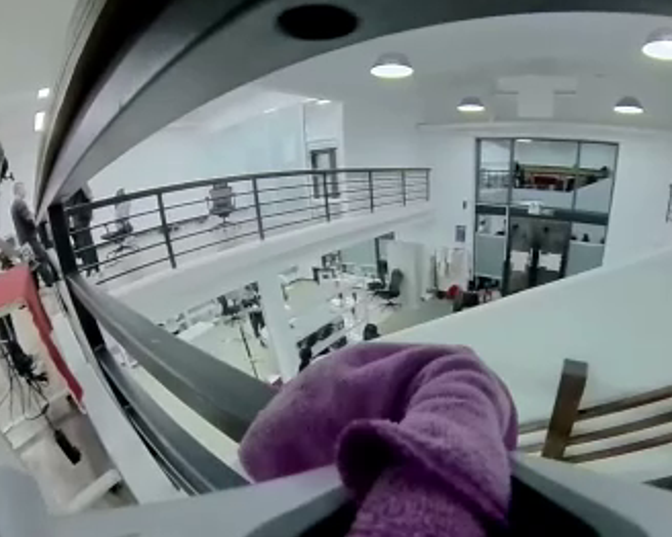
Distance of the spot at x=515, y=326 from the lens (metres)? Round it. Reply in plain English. The spot at x=515, y=326 appears at a camera distance of 1.5m.
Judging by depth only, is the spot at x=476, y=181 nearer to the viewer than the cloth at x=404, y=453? no
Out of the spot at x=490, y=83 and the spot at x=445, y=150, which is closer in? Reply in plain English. From the camera's viewpoint, the closer of the spot at x=490, y=83 and the spot at x=445, y=150 is the spot at x=490, y=83.
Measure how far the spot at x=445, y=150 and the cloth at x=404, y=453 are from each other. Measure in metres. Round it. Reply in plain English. The direct distance between the spot at x=445, y=150 and the cloth at x=404, y=453 works out to 8.1m.
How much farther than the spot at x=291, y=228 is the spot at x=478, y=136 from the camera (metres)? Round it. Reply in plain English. The camera's distance to the spot at x=478, y=136 is greater than its distance to the spot at x=291, y=228 by 1.5m.
